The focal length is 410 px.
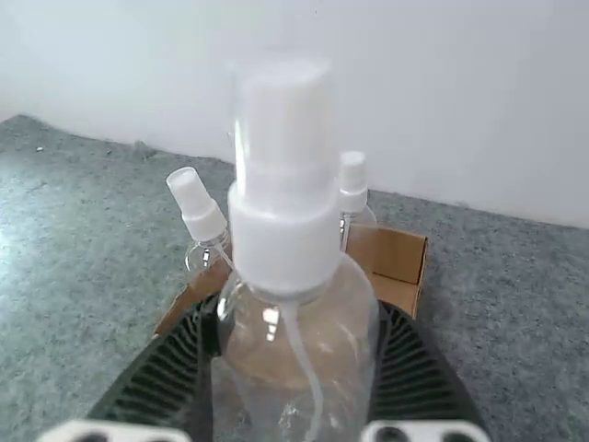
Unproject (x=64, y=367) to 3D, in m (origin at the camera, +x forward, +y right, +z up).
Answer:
(0.303, -0.174, -0.106)

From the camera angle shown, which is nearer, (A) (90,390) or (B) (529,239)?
(A) (90,390)

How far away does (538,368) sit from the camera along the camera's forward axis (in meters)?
0.29

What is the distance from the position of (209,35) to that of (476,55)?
10.62 inches

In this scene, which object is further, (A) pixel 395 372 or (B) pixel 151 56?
(B) pixel 151 56

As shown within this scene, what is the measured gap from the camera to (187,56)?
46.9cm

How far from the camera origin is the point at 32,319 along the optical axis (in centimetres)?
34.3

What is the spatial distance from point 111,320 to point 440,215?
0.31m

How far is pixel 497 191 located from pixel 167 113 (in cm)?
40.1

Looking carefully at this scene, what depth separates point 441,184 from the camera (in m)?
0.46

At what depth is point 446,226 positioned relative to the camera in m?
0.40

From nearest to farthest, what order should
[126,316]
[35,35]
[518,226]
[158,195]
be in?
[126,316] < [518,226] < [158,195] < [35,35]

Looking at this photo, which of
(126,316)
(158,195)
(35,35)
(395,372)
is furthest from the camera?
(35,35)

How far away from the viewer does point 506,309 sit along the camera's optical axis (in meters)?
0.32

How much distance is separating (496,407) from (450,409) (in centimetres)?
22.6

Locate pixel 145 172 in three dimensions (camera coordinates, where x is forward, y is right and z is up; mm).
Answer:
(507, -192, 60)

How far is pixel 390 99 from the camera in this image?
0.42 metres

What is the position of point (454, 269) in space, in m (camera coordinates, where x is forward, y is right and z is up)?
(0.355, 0.129, -0.041)

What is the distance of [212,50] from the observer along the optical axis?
0.45 m

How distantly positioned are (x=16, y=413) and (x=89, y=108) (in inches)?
17.21

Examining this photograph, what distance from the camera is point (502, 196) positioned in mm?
438

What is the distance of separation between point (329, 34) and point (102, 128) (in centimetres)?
38.2

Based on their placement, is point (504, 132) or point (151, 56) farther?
point (151, 56)
